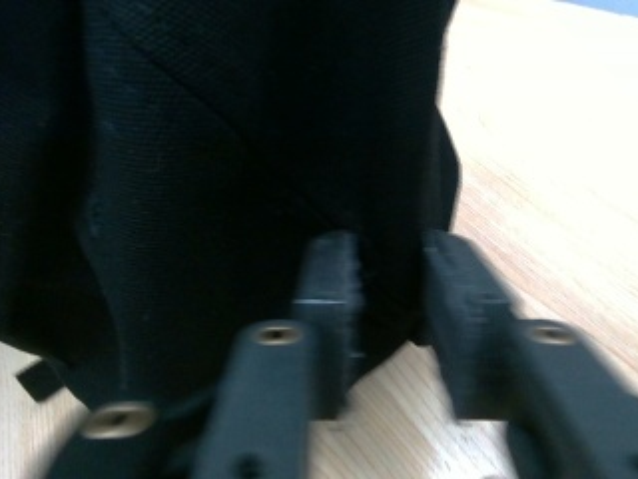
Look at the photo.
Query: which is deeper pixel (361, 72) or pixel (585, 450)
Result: Pixel (361, 72).
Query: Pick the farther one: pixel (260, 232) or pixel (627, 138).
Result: Pixel (627, 138).
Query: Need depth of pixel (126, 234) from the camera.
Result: 3.4 in.
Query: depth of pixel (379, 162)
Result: 3.6 in.
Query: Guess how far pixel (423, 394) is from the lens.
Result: 6.7 in.
